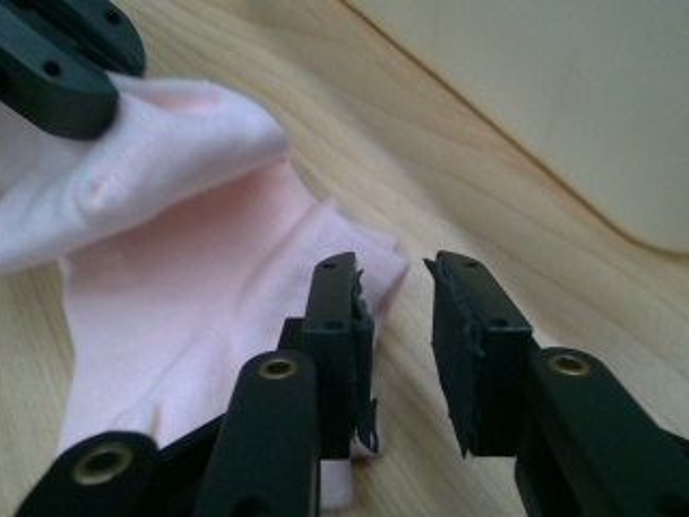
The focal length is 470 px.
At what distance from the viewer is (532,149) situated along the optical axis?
0.154m

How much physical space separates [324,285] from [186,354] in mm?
50

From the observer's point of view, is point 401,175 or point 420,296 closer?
point 420,296

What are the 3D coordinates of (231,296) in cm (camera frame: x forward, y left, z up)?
(11.6, 2.8, -0.9)

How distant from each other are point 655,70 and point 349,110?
10.6 centimetres

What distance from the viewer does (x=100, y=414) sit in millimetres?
111

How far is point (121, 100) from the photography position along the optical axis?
100mm

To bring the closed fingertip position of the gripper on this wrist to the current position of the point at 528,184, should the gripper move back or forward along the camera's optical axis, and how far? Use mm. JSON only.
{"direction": "forward", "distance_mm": 43}

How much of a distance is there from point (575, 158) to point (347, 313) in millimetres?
105

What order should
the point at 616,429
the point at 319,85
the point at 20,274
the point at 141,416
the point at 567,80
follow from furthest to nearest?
the point at 319,85 > the point at 20,274 > the point at 567,80 > the point at 141,416 > the point at 616,429

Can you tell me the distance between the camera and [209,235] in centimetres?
12.6

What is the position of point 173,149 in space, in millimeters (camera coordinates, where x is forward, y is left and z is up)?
(100, 36, 23)

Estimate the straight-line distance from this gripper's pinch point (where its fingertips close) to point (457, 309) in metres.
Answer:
0.041

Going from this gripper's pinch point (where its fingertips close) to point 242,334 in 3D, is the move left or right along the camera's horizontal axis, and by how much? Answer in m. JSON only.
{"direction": "left", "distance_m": 0.036}

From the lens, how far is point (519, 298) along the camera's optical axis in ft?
0.438

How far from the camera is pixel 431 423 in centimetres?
11.8

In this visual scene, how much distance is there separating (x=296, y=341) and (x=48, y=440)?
0.302 feet

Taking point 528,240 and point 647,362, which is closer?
point 647,362

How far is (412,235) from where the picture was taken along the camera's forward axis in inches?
5.84

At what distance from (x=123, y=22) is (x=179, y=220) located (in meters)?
0.048

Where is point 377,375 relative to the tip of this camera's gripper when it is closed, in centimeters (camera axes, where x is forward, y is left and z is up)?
(1.3, 0.3, -2.5)

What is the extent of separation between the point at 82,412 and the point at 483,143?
0.148 meters

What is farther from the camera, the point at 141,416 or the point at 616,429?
the point at 141,416

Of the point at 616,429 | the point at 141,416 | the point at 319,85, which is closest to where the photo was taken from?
the point at 616,429

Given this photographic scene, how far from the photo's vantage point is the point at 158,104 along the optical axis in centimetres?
10.3

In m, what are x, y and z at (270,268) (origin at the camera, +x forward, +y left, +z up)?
(0.117, 0.018, -0.002)

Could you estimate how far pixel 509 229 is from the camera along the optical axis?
0.146 meters
